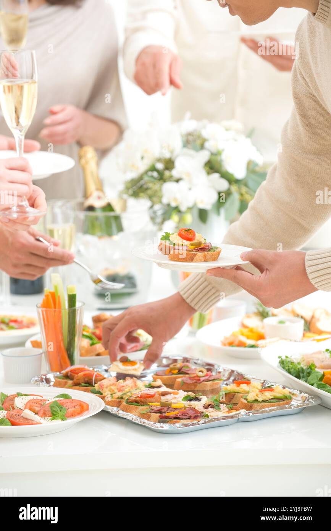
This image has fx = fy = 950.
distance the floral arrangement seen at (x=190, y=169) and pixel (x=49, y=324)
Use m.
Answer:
Approx. 0.51 meters
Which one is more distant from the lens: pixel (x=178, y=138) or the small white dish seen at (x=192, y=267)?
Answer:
Pixel (x=178, y=138)
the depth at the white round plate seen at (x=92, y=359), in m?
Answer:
Approx. 1.59 meters
